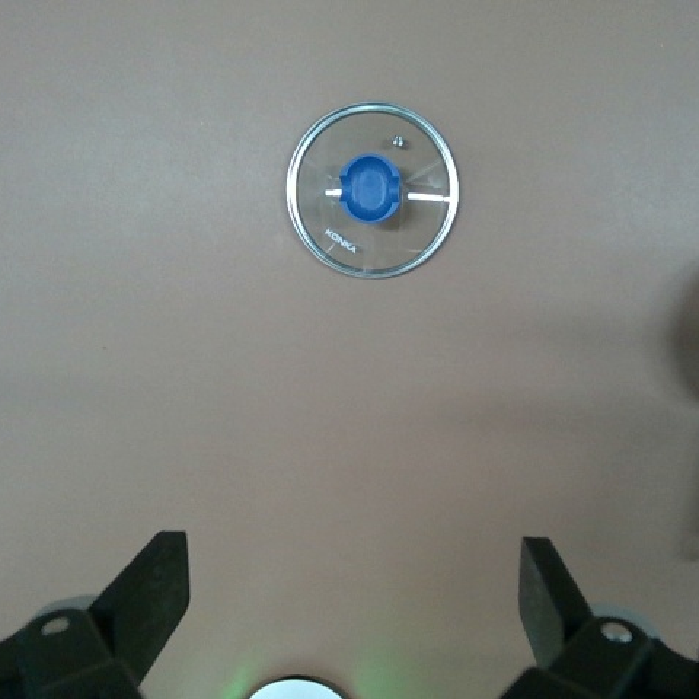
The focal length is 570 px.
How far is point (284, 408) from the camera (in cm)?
62.2
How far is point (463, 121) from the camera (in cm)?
56.1
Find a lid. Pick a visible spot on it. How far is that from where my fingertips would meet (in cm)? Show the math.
Where the fingertips would meet: pixel (355, 569), depth ≈ 16.4 cm
Lid: pixel (372, 185), depth ≈ 51.8 cm
Ahead = object depth − fingertip depth = 51.8 − 16.4 = 35.4 cm
Right of the fingertips ≈ -0.7 cm
Down from the fingertips ≈ -21.8 cm
Distance = √(ahead² + right² + down²) = √(35.4² + (-0.7)² + (-21.8)²) = 41.6 cm
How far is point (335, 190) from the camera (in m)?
0.574
